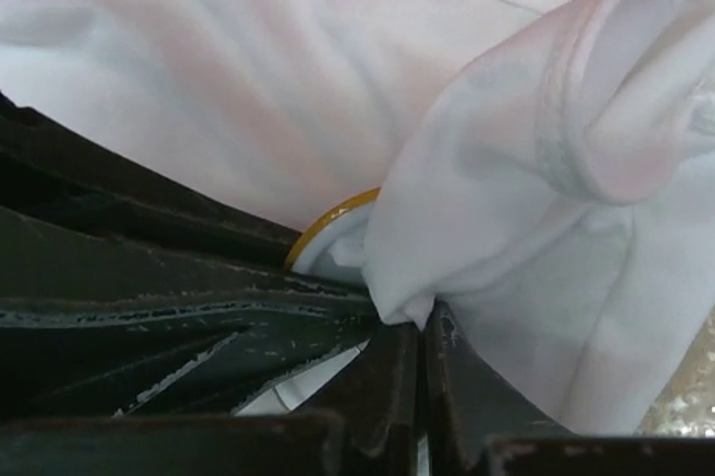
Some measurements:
the fabric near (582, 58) distance (gripper tips) = 8 centimetres
